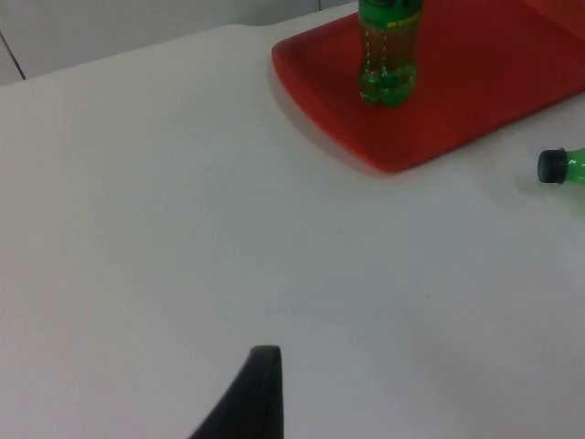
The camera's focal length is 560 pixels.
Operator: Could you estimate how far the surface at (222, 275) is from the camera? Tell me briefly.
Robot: 48.7 centimetres or so.
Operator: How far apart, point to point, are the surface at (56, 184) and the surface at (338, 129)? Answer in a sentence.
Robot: I get 29.2 centimetres.
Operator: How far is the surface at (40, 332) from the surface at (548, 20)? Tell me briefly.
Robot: About 66.2 centimetres, straight-line.
